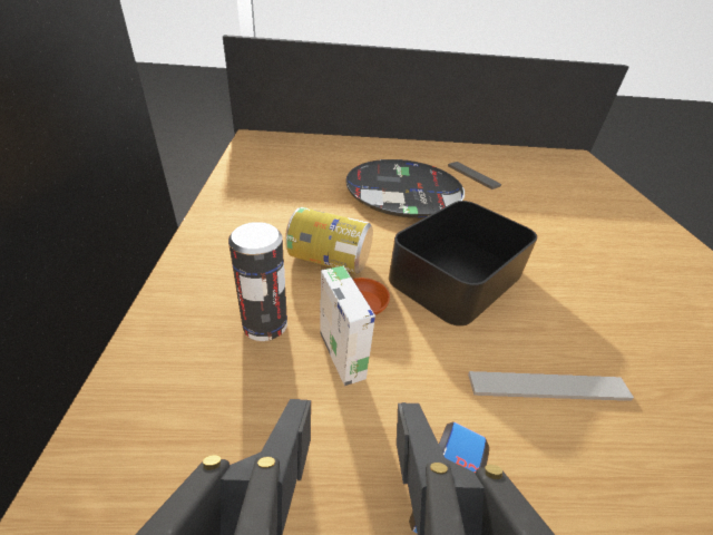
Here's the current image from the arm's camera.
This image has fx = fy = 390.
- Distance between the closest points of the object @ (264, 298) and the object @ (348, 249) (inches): 3.5
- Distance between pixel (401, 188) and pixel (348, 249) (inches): 12.2
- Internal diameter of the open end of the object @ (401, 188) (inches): 8.9
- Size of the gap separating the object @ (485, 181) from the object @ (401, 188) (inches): 2.5
